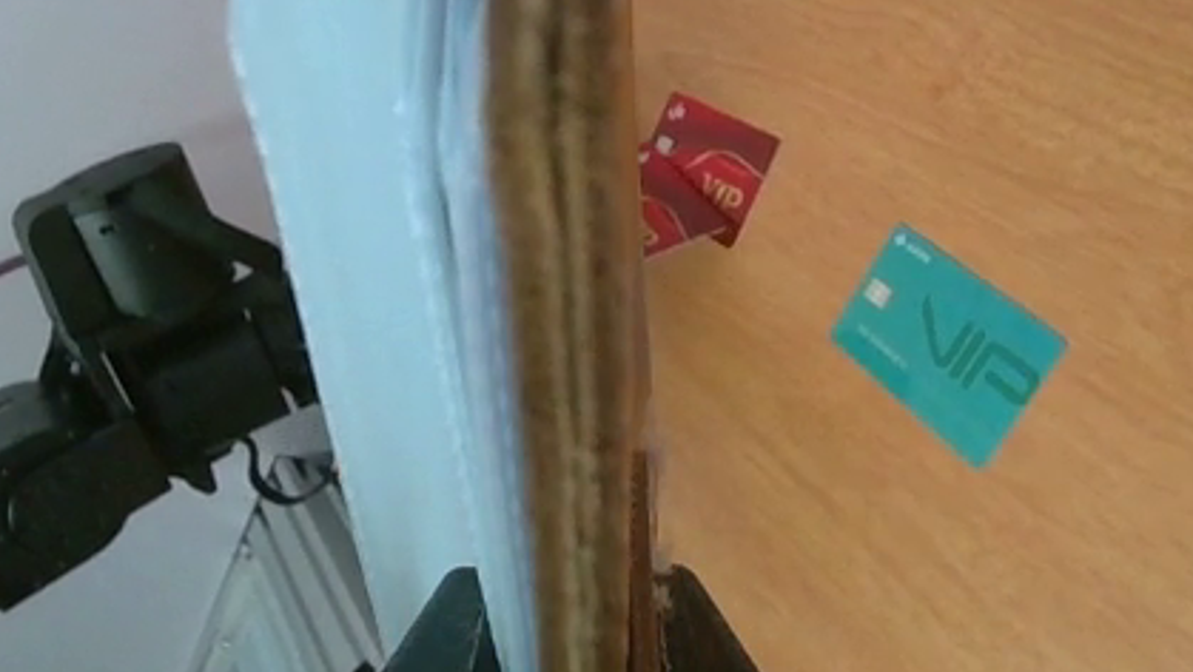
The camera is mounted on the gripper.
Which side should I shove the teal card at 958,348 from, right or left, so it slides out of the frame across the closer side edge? left
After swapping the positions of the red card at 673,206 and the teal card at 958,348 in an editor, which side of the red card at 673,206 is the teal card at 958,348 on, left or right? left
